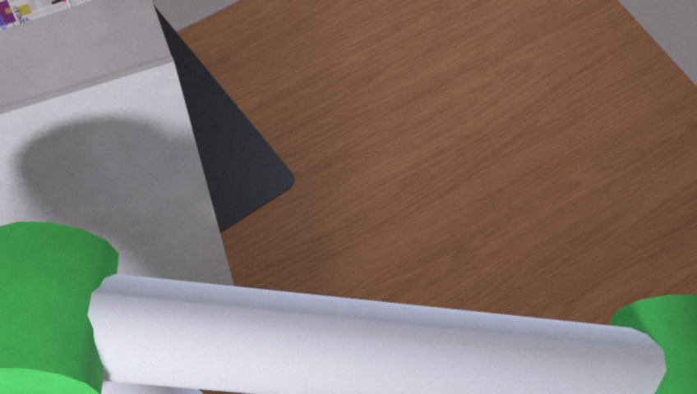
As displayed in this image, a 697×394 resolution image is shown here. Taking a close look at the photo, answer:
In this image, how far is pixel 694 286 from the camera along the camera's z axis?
5.148 ft

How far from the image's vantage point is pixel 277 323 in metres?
0.923

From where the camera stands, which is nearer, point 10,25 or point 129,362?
point 129,362

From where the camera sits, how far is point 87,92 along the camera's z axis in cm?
96.7

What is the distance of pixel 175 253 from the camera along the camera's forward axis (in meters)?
1.242

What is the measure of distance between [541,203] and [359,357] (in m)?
0.751

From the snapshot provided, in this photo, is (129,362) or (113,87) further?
(113,87)

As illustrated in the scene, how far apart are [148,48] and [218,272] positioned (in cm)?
38.8

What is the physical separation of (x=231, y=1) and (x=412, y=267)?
1206 mm

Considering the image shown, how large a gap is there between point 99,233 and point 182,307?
27.7cm

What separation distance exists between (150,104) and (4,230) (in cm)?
17.4

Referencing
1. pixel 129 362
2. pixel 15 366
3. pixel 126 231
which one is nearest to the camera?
pixel 15 366

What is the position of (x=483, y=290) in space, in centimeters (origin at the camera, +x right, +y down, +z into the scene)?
(17.5, 12.0, 157.5)

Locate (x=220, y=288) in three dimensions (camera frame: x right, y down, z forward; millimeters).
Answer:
(-98, 71, 939)

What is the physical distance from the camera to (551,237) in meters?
1.608

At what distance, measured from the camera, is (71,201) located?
1.094 metres

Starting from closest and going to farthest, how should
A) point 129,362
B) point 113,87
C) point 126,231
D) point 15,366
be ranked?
point 15,366
point 129,362
point 113,87
point 126,231

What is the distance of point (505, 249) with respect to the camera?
160.2 centimetres

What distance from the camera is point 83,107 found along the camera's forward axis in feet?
3.221

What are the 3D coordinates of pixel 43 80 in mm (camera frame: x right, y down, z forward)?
(-242, -93, 968)

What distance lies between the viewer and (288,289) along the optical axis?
1.583m

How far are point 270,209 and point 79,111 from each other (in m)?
0.671

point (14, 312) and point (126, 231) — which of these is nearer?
point (14, 312)
